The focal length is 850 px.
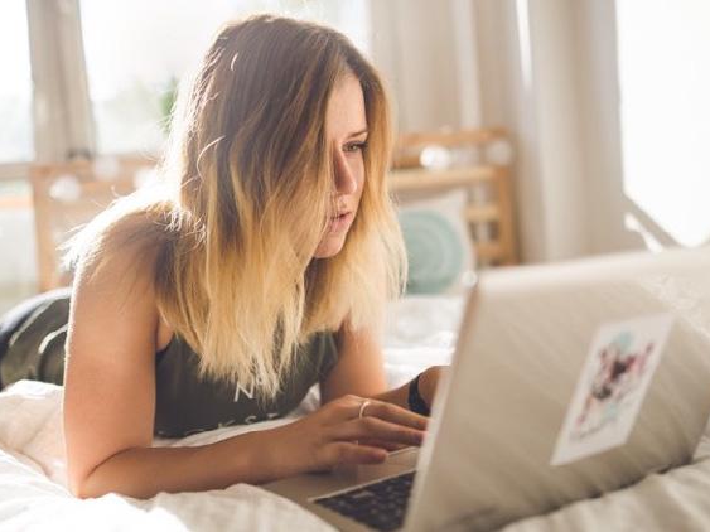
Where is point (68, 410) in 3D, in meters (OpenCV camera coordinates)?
(-0.31, 0.16, 0.92)

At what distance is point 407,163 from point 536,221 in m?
0.52

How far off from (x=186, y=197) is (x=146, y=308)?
5.7 inches

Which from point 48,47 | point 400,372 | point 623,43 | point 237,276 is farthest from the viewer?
point 48,47

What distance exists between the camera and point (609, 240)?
2.45 meters

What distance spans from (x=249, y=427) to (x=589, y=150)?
1722 mm

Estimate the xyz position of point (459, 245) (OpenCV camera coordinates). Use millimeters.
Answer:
(310, -62, 2528)

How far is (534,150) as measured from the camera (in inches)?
105

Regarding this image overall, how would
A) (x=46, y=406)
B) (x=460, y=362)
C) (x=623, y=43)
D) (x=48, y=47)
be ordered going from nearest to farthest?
(x=460, y=362) < (x=46, y=406) < (x=623, y=43) < (x=48, y=47)

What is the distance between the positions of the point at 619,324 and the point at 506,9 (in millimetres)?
2282

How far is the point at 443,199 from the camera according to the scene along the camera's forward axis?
105 inches

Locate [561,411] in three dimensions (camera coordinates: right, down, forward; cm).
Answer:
(15, 11, 63)

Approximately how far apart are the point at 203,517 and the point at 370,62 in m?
0.63

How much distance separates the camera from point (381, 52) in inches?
119

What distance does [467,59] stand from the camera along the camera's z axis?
287 cm

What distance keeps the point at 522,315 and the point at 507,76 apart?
236 centimetres

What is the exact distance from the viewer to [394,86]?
9.91ft

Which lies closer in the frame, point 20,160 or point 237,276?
point 237,276

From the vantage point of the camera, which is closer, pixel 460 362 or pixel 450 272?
pixel 460 362

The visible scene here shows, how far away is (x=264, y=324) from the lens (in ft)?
3.41

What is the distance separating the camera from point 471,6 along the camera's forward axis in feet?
9.31

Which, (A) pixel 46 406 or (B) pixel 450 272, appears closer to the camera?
(A) pixel 46 406

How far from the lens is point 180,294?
97 cm
